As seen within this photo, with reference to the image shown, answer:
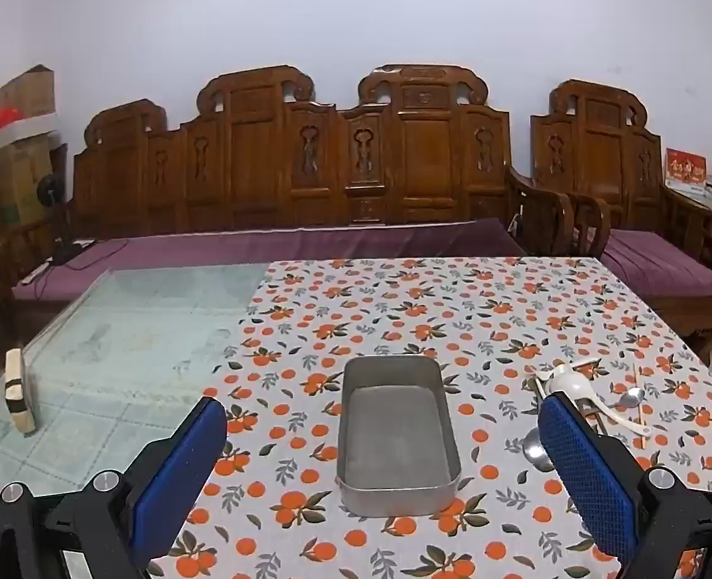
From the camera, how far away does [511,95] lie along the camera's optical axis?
1.37m

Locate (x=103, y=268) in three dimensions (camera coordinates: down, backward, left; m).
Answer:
(-0.079, -1.266, 0.982)

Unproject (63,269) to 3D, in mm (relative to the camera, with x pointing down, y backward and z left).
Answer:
(-84, -1287, 1242)

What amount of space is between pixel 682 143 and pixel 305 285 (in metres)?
1.88

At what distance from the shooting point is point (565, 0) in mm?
1146

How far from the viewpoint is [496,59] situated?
51.82 inches

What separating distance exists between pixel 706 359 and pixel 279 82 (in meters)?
2.08

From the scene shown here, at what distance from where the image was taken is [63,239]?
1.55m

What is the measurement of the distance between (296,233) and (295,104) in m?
0.54

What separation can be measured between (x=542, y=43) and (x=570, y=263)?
1086mm

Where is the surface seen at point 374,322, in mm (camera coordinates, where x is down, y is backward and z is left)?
(58, -680, -32)

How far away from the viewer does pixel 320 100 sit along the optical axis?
1.46 meters

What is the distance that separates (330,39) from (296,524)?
1.61m

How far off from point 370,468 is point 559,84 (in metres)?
1.65

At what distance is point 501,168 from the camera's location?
1431 millimetres

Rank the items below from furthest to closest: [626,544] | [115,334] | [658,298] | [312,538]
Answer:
[658,298], [115,334], [312,538], [626,544]

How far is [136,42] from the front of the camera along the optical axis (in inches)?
53.16

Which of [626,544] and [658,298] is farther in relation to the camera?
[658,298]

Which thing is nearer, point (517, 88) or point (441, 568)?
point (441, 568)

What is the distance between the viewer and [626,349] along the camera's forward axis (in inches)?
21.43

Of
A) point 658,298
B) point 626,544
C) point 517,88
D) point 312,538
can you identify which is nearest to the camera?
point 626,544

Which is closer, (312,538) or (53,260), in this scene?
(312,538)

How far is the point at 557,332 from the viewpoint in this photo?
0.61 m
